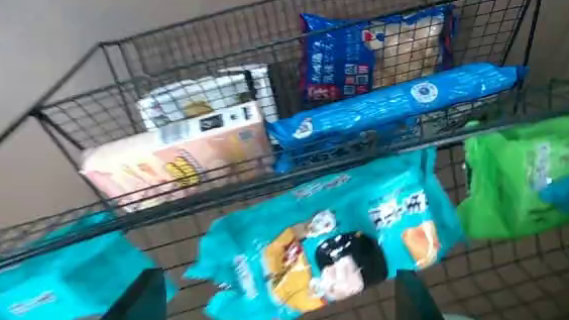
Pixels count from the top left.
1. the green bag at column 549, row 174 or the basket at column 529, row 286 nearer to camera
The green bag
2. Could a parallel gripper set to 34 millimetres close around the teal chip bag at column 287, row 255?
No
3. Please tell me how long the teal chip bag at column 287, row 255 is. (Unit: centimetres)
10.2 centimetres
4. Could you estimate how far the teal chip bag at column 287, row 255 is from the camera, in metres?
0.154 metres
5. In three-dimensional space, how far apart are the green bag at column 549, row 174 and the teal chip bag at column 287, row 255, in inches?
4.2 inches
